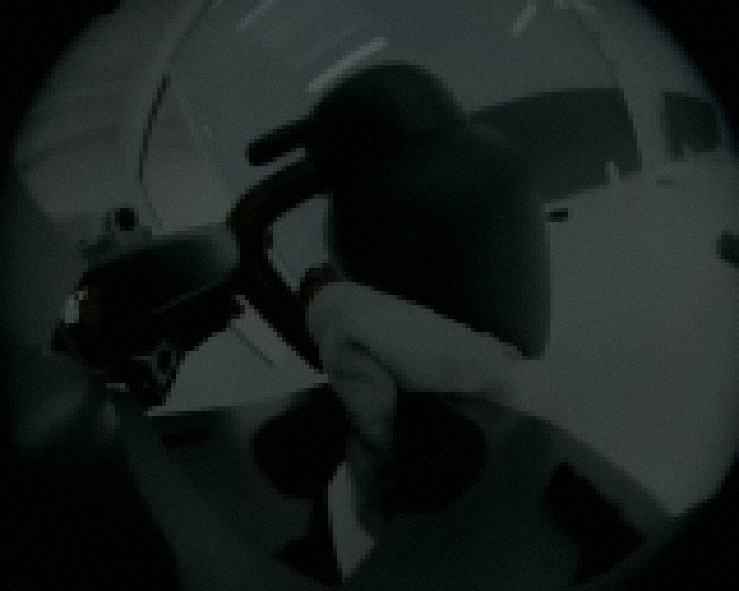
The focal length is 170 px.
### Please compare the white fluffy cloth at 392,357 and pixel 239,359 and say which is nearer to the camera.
The white fluffy cloth at 392,357.

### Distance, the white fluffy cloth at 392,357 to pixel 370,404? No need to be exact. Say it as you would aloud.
Three centimetres.

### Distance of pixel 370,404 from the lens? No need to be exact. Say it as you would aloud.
Seven centimetres.

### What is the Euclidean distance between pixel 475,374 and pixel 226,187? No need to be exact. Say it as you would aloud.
Eighty centimetres.

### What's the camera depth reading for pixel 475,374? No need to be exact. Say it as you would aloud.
Seven centimetres.

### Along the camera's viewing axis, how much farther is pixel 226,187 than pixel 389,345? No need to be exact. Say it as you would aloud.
Thirty-nine centimetres.

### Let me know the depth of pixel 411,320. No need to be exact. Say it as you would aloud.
Seven centimetres.

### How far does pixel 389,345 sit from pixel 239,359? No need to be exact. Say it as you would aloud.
One hundred forty-four centimetres.

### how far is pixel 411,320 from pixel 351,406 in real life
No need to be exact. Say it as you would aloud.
Five centimetres.

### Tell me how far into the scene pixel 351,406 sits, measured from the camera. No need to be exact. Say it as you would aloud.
Seven centimetres.

